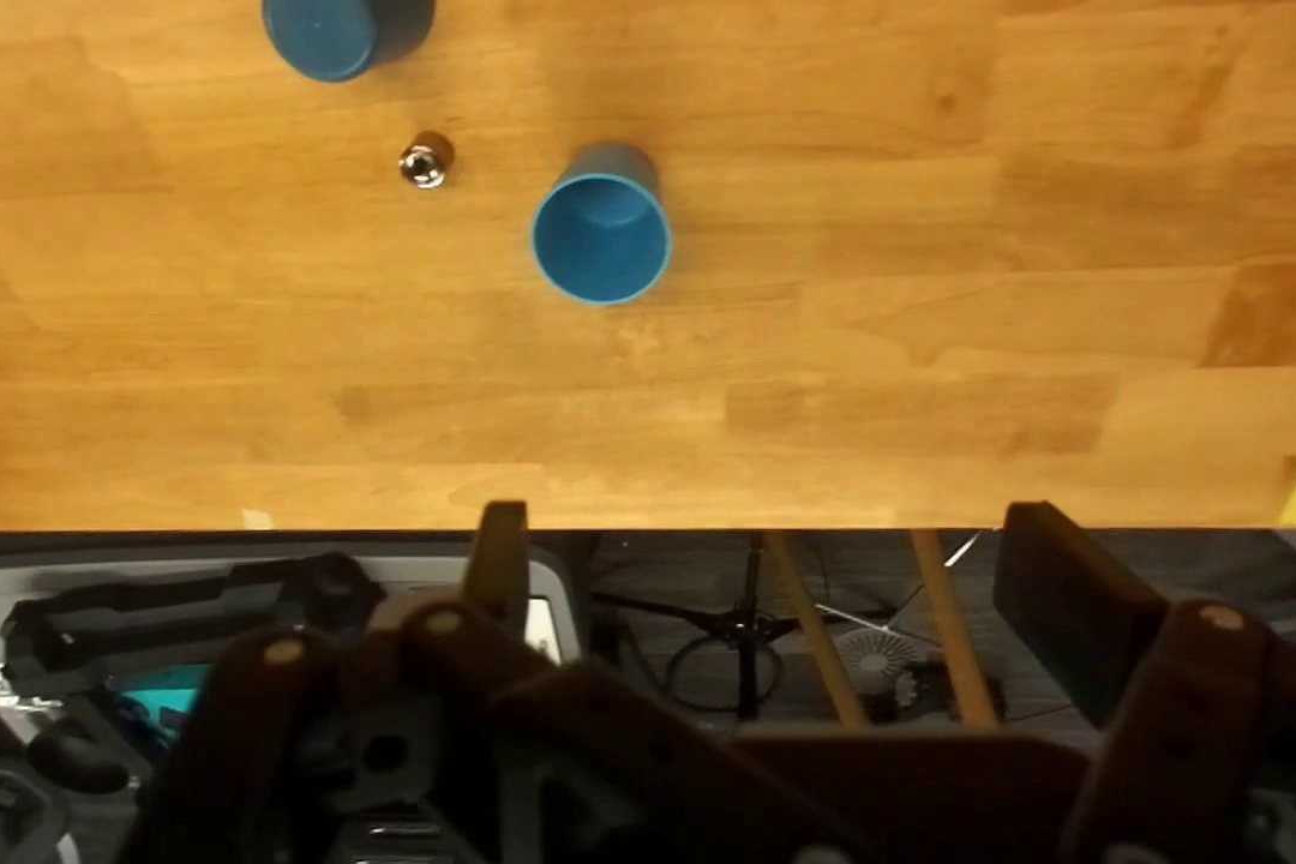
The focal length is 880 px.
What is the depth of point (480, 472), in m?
0.698
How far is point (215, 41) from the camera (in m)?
0.517
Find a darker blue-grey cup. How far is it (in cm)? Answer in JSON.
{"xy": [335, 37], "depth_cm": 43.1}
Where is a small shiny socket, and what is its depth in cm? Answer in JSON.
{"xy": [425, 160], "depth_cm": 51.9}
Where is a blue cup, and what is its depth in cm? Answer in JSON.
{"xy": [601, 238], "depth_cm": 54.8}
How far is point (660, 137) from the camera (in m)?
0.531
